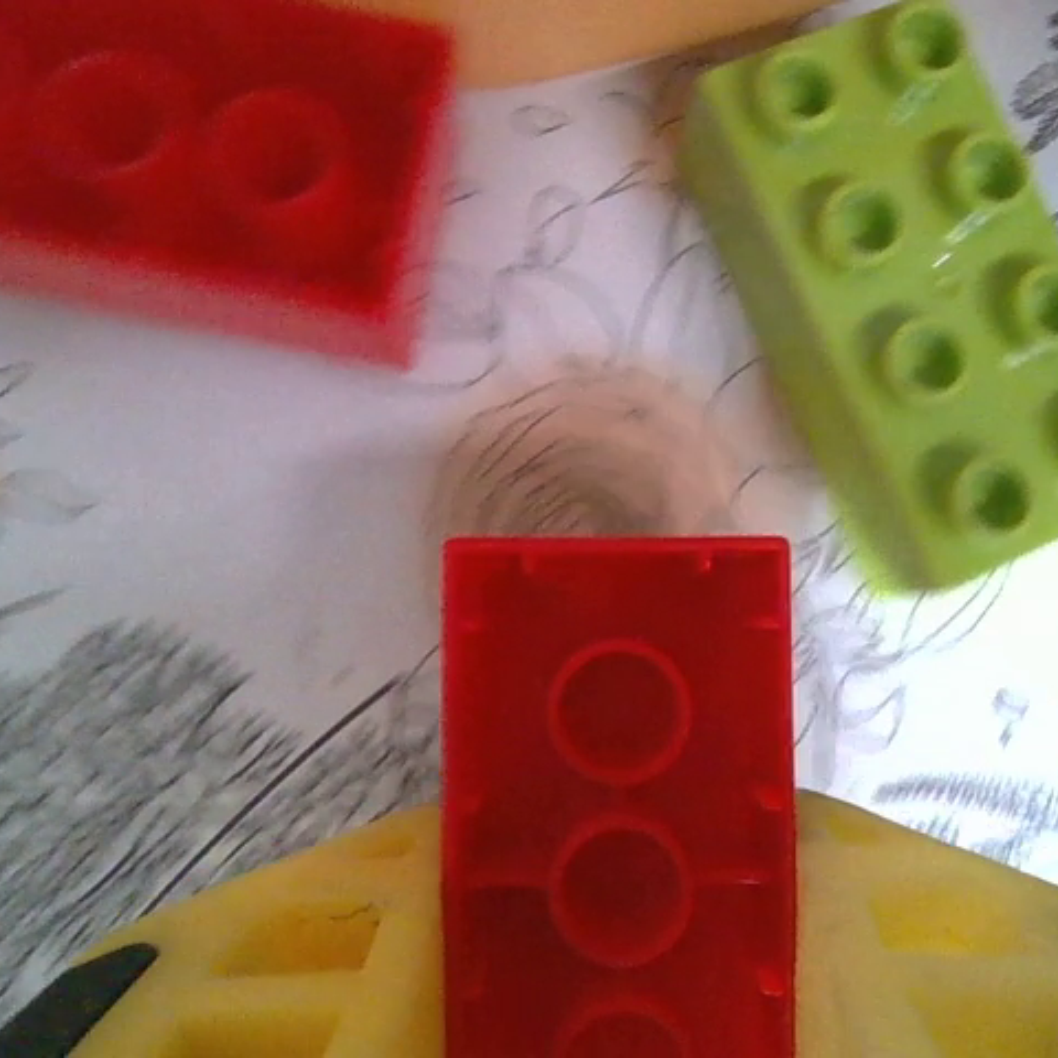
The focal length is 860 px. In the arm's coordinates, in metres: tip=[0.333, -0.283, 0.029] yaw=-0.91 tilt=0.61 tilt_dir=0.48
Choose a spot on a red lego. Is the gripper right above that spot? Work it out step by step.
Red lego: at (616, 838)
Spot straight below the gripper: (621, 844)
Error right in the image: about -0.004 m
Error up in the image: about 0.005 m
Image right, in the arm's axes = (cos(yaw), sin(yaw)) = (cos(-0.91), sin(-0.91)) = (0.614, -0.790)
Image up, in the arm's axes = (-sin(yaw), cos(yaw)) = (0.790, 0.614)
Move = error right * image right + error up * image up = -0.004 * (0.614, -0.790) + 0.005 * (0.790, 0.614) = (0.001, 0.006) m
Target = tip + move = (0.333, -0.283) + (0.001, 0.006) = (0.334, -0.277) m
Length of the move = sqrt(0.001^2 + 0.006^2) = 0.006 m
Lined up (within 0.02 m)? 0.006 < 0.02, so yes
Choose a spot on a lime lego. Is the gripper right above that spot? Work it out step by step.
Lime lego: at (924, 298)
Spot straight below the gripper: (621, 844)
Error right in the image: about 0.032 m
Error up in the image: about 0.059 m
Image right, in the arm's axes = (cos(yaw), sin(yaw)) = (cos(-0.91), sin(-0.91)) = (0.614, -0.790)
Image up, in the arm's axes = (-sin(yaw), cos(yaw)) = (0.790, 0.614)
Move = error right * image right + error up * image up = 0.032 * (0.614, -0.790) + 0.059 * (0.790, 0.614) = (0.066, 0.011) m
Target = tip + move = (0.333, -0.283) + (0.066, 0.011) = (0.399, -0.272) m
Length of the move = sqrt(0.066^2 + 0.011^2) = 0.067 m
Lined up (within 0.02 m)? 0.067 >= 0.02, so no
